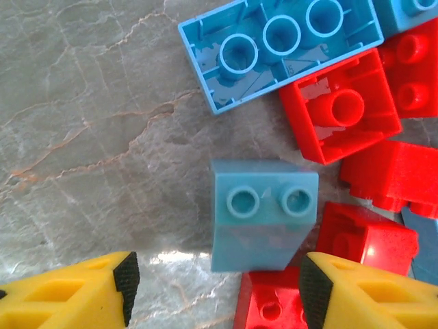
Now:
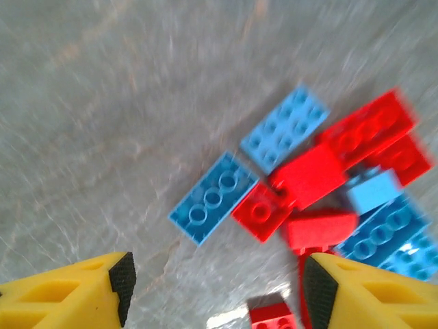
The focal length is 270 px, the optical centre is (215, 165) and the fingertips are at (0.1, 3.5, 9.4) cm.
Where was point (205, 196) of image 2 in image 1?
[270, 21]
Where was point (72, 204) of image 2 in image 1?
out of view
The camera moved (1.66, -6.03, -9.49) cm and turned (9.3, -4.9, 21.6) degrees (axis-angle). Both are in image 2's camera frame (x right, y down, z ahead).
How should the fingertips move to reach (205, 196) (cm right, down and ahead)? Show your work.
In image 1: (270, 21)
Lens distortion: small
With the camera's turn undone = (270, 21) rotated by (-9.3, 4.9, -21.6) degrees = (243, 58)
Disparity in y = 58 - 196 = -138 px
Pixels from centre = 58 - 165 = -107 px
Depth = (focal length * move down - pixels from centre * move ahead) / disparity = (270 * (-6.03) - (-107) * (-9.49)) / (-138) = (-1628.1 - 1015.43) / (-138) = -2643.53 / (-138) = 19.2 cm
Right of the camera = (x - centre x) * depth / focal length = (205 - 215) * 19.2 / 270 = -0.7 cm
Down from the camera = (y - centre y) * depth / focal length = (196 - 165) * 19.2 / 270 = 2.2 cm
Offset = (right, down, depth) - fingertips = (-0.7, 2.2, 19.2) - (0.1, 3.5, 9.4) = (-0.8, -1.3, 9.8) cm
Is that point where the fingertips would close? no
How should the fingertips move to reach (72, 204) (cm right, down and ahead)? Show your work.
In image 1: out of view, so can't triangulate
Depth by eye: about 21.6 cm
Right of the camera = (x - centre x) * depth / focal length = (72 - 215) * 21.6 / 270 = -11.4 cm
Down from the camera = (y - centre y) * depth / focal length = (204 - 165) * 21.6 / 270 = 3.1 cm
Offset = (right, down, depth) - fingertips = (-11.4, 3.1, 21.6) - (0.1, 3.5, 9.4) = (-11.5, -0.4, 12.2) cm
Is that point where the fingertips would close? no
